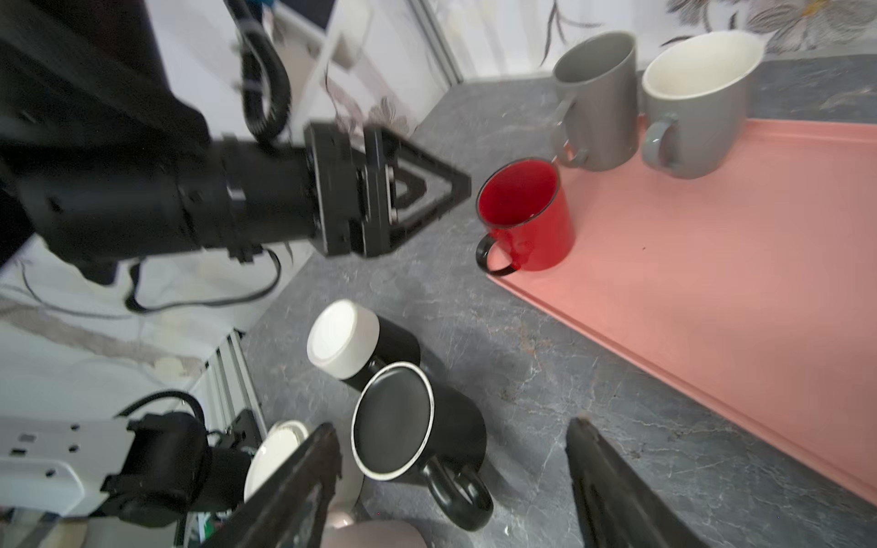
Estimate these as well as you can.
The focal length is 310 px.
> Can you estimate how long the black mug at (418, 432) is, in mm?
Roughly 120 millimeters.
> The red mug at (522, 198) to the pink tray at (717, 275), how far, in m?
Roughly 0.19 meters.
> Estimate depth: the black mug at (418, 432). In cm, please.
Roughly 22 centimeters.
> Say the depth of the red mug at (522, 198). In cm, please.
Roughly 37 centimeters.
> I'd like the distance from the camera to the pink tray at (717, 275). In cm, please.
Roughly 27 centimeters.
